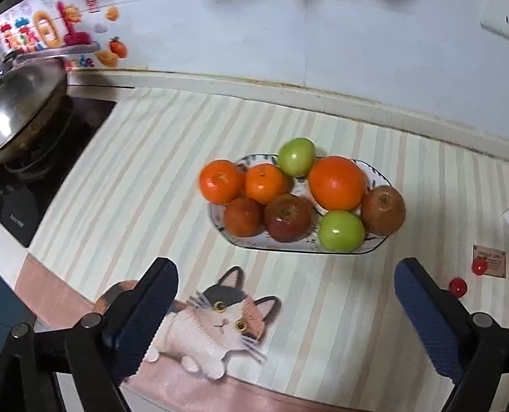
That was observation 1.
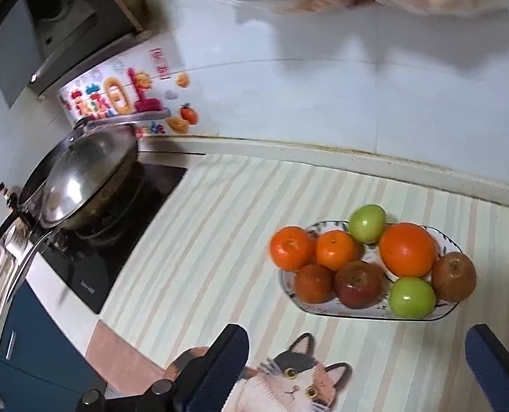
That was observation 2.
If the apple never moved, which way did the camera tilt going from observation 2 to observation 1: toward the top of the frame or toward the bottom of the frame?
toward the bottom of the frame
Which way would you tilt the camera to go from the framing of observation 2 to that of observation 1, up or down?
down
